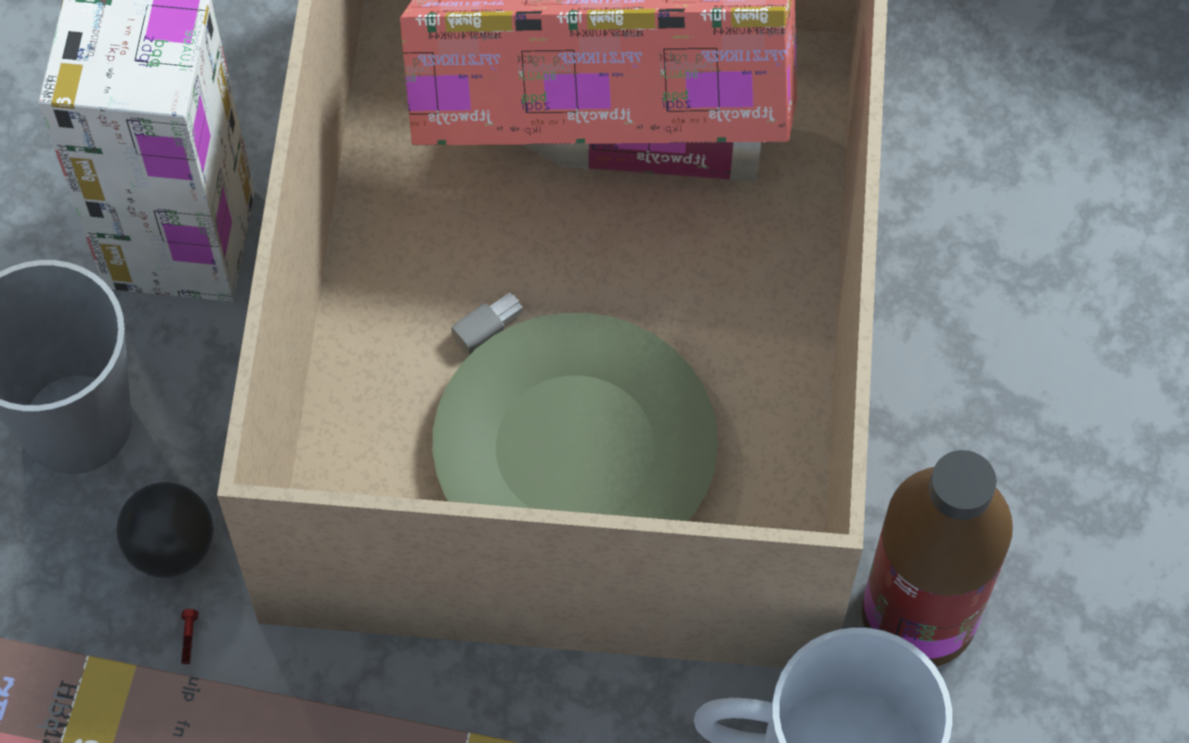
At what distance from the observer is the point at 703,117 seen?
53.02 inches

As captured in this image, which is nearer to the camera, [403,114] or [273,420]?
[273,420]

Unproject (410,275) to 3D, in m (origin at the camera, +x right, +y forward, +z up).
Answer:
(-0.103, 1.438, 0.054)

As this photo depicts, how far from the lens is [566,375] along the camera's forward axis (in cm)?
140.7

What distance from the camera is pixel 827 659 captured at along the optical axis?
1286 millimetres

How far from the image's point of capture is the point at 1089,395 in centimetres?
141.1

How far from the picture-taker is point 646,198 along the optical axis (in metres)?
1.460

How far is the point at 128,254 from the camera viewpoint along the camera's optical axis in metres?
1.394

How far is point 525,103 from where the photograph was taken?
4.451ft

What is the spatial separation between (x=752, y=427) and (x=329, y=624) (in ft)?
0.827

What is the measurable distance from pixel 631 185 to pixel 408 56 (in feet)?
0.565

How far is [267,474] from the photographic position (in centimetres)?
130.1

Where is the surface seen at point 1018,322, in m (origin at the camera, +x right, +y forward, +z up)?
(0.235, 1.430, 0.027)

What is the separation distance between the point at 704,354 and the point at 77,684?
0.383 m

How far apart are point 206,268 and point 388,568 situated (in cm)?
23.3

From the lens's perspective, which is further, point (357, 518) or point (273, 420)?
point (273, 420)

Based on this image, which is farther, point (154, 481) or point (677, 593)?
point (154, 481)
